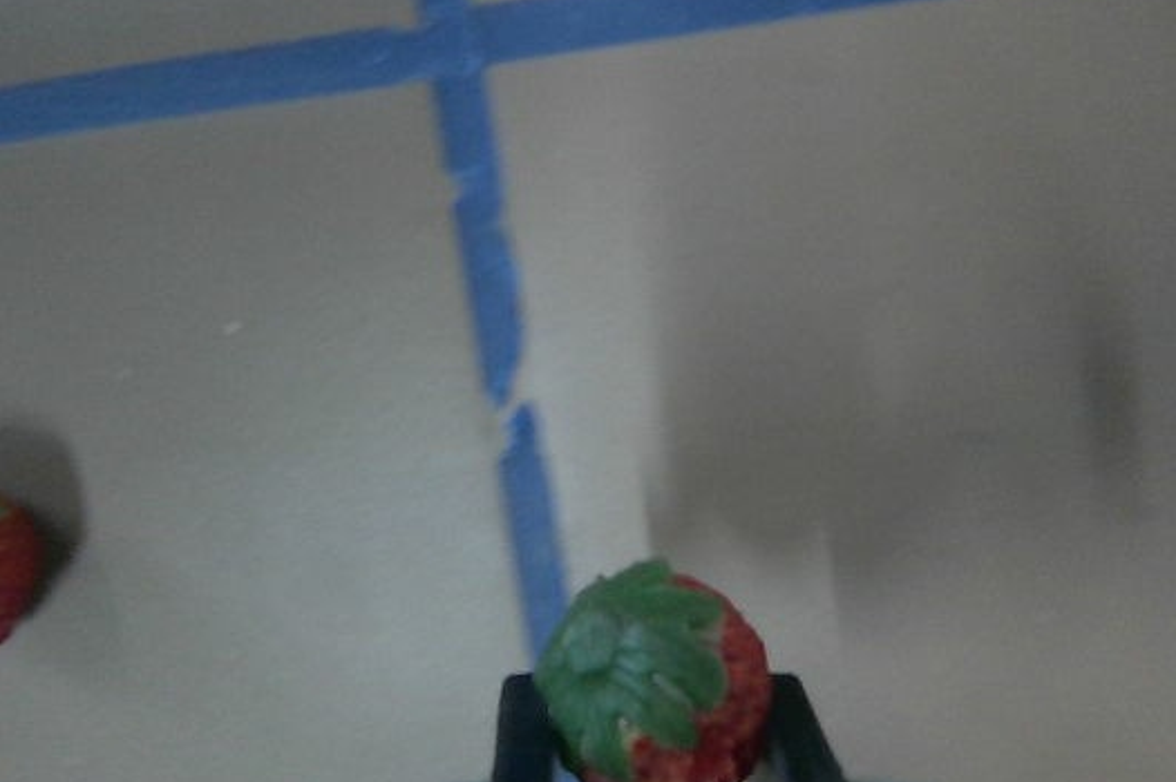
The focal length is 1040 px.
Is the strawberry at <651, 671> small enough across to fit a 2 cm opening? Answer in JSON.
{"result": false}

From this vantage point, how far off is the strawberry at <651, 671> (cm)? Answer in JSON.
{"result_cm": 12.8}

